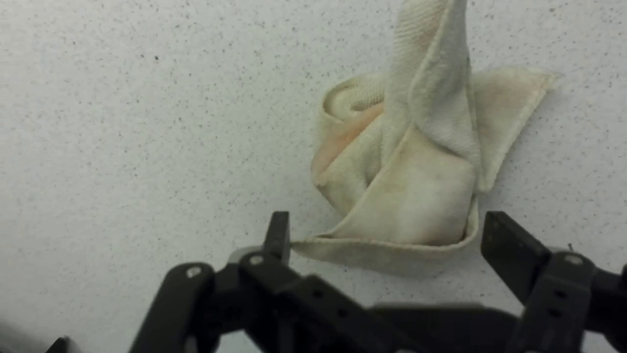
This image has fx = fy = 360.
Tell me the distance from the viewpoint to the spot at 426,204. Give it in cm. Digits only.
21
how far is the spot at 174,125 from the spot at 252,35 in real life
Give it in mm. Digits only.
94
